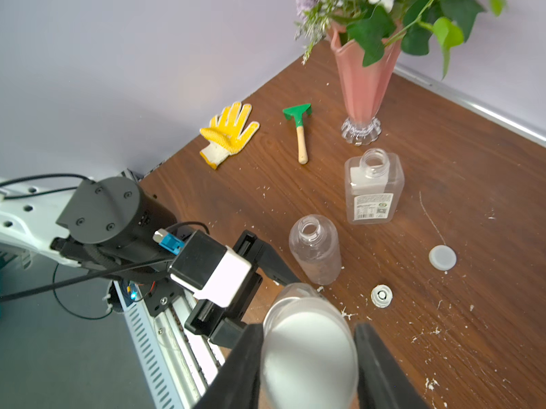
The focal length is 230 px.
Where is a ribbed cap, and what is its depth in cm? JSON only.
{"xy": [382, 295], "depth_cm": 38.4}
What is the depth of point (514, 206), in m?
0.430
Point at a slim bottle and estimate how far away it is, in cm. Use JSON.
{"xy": [314, 253], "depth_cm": 31.1}
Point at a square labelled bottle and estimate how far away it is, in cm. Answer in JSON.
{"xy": [372, 191], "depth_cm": 36.0}
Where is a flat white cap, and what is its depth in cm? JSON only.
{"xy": [442, 257], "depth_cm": 40.4}
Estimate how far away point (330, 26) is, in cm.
35.6
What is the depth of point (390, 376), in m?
0.065
